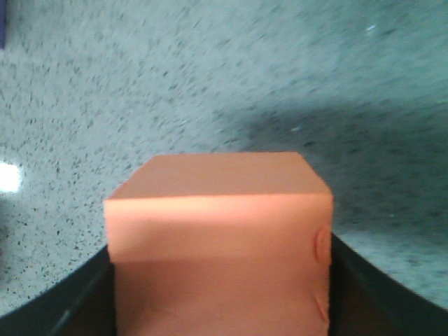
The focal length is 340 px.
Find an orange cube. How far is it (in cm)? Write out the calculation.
Pixel: (218, 237)
Opposite edges: (108, 244), (330, 244)
Size in pixels = 330 - 108 = 222 px
True size ≈ 5.9 cm
Distance = focal length × true size / size in pixels = 340 × 5.9 / 222 = 9.0 cm
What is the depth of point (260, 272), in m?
0.091
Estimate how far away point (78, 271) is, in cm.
8.7
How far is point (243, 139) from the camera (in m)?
0.203
